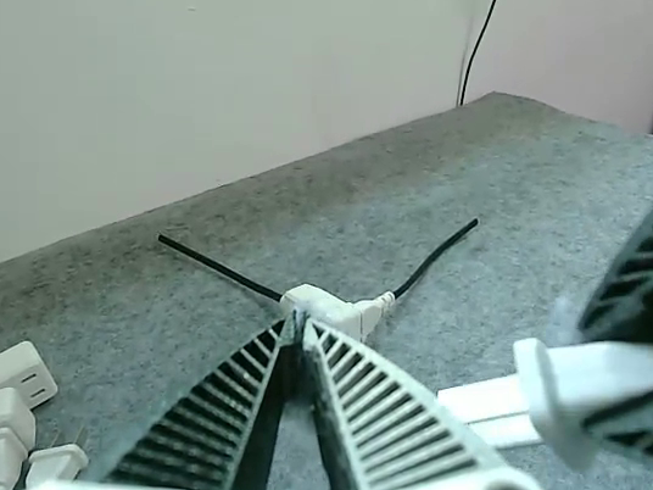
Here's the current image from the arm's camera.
**Does the surface at x=294, y=210 lie farther from the camera than the surface at x=564, y=129? Reply YES or NO.**
NO.

**Estimate the real-world distance between the surface at x=628, y=31 and the surface at x=134, y=379. Reply in plain English.**
The segment joining the surface at x=628, y=31 and the surface at x=134, y=379 has a length of 89.1cm.

**Could you estimate how far the surface at x=134, y=82 is from the camera? Reply in plain English.**
The surface at x=134, y=82 appears at a camera distance of 42.9cm.

**Which is closest to the camera between the surface at x=134, y=379 and the surface at x=628, y=31? Reply in plain English.**
For the surface at x=134, y=379 versus the surface at x=628, y=31, closer to the camera is the surface at x=134, y=379.

